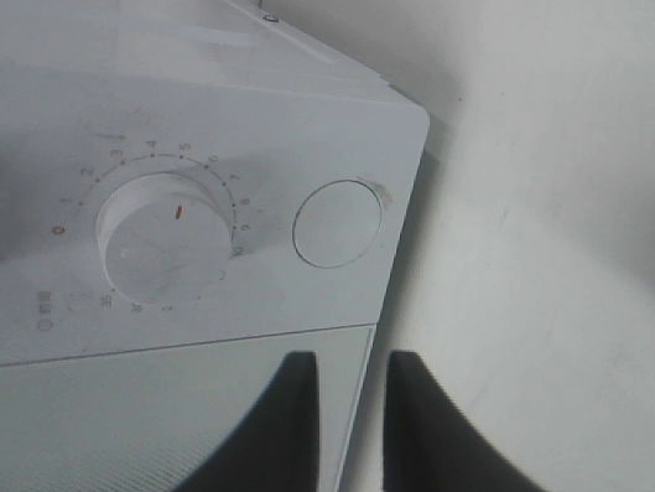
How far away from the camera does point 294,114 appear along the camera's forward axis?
19.9 cm

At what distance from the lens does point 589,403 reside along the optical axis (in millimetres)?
180

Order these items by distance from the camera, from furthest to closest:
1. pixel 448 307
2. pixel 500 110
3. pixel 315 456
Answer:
pixel 448 307
pixel 500 110
pixel 315 456

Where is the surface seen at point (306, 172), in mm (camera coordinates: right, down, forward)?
(-7, -25, 210)

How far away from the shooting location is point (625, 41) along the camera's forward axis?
168 millimetres

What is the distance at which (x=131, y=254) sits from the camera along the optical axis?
180mm

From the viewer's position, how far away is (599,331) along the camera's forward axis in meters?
0.18

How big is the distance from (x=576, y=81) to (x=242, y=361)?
0.497 ft

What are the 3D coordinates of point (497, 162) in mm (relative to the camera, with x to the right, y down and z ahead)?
(60, -29, 216)

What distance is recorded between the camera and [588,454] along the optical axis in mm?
182

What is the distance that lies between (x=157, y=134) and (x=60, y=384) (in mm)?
91

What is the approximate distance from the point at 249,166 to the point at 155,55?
1.82 inches

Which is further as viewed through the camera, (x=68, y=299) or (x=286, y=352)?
(x=286, y=352)

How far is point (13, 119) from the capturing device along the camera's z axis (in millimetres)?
166

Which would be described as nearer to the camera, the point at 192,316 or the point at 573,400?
the point at 573,400

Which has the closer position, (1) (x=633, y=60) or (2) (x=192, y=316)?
(1) (x=633, y=60)

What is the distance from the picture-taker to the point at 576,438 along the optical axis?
185 millimetres

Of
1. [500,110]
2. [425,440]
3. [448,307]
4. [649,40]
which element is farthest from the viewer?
[448,307]

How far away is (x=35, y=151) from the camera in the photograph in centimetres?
17.2

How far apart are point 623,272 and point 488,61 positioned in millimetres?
92

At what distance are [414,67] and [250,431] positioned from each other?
0.683 feet

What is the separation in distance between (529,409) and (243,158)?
4.88 inches

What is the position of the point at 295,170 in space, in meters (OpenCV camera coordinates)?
(-0.011, -0.025, 0.208)
